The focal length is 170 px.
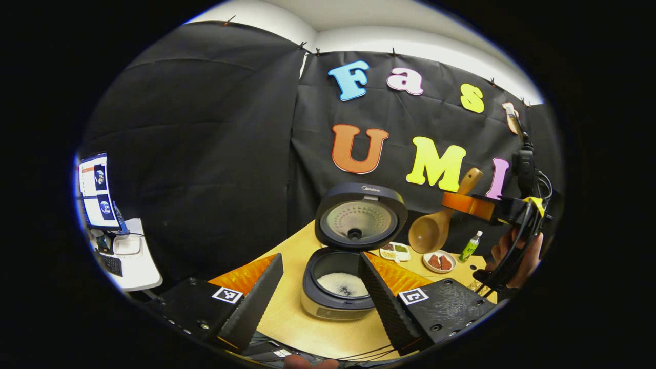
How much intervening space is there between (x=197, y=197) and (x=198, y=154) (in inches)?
8.86

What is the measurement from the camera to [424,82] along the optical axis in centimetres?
62.3

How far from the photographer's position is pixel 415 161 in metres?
0.77

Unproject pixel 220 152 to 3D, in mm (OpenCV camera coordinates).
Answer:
(-493, -176, 625)

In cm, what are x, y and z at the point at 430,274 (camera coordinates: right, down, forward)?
(42.4, 40.8, 47.7)

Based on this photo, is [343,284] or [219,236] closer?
[343,284]

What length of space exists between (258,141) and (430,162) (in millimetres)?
920

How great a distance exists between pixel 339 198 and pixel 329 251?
0.683 feet

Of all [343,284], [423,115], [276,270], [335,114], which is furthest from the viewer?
[335,114]

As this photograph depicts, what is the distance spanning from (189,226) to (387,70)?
142.7 cm

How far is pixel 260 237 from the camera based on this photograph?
927mm

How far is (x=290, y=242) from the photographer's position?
2.082 feet

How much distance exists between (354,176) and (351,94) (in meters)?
0.55

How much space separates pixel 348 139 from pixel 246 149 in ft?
1.79

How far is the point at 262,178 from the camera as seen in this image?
85.4cm

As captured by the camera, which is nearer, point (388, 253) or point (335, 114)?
point (388, 253)

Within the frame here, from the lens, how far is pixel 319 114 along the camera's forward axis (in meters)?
0.88

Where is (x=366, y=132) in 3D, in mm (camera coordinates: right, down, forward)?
(214, -329, 823)

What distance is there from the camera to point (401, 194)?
0.82 meters

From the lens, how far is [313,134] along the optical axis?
90.4 centimetres

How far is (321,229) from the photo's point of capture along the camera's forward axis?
0.40 meters

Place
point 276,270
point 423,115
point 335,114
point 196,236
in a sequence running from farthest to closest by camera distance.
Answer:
point 335,114 → point 423,115 → point 196,236 → point 276,270

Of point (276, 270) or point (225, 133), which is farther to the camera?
point (225, 133)
